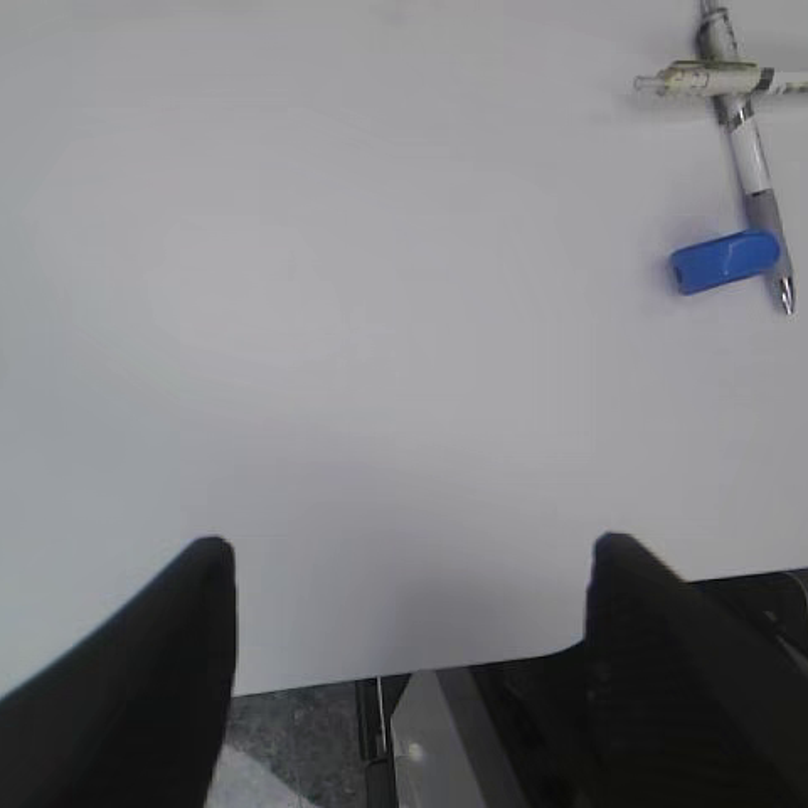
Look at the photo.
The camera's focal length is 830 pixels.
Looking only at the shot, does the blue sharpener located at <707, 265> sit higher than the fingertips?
Yes
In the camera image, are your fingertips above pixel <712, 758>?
Yes
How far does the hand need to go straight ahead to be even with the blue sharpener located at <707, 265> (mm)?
237 millimetres
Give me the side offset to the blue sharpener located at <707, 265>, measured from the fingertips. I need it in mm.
Right by 125 millimetres
